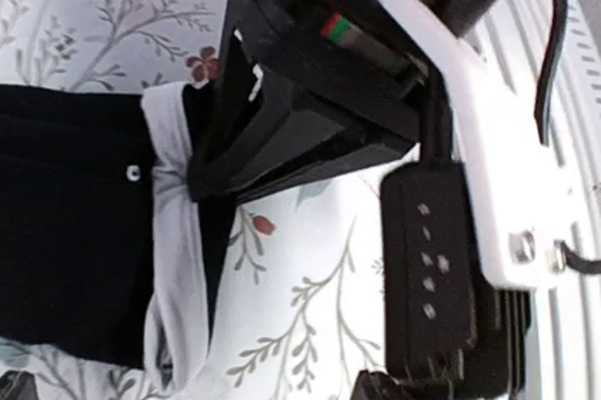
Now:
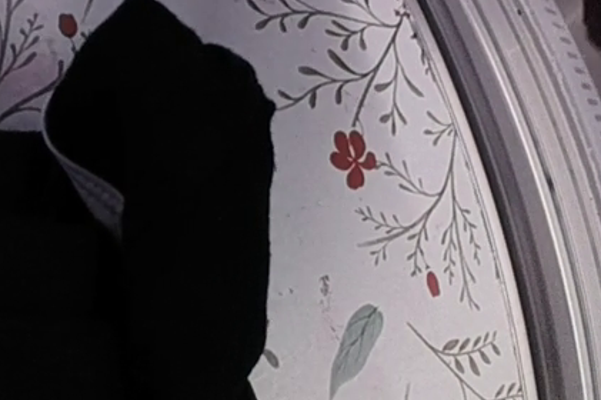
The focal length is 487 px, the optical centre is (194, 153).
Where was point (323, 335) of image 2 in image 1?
hidden
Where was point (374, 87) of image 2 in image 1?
hidden
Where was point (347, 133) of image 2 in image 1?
hidden
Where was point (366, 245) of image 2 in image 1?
hidden
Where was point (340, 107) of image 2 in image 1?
hidden
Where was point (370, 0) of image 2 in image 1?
out of view
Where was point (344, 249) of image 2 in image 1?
hidden
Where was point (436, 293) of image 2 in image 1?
hidden
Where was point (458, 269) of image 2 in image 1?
hidden
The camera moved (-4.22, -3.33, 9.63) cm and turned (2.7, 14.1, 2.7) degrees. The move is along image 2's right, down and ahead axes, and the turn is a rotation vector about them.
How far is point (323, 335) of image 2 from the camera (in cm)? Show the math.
Same point in image 1: hidden, so can't triangulate
Depth ~ 12.1 cm
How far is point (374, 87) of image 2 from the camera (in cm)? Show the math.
Same point in image 1: hidden, so can't triangulate
Depth ~ 16.2 cm
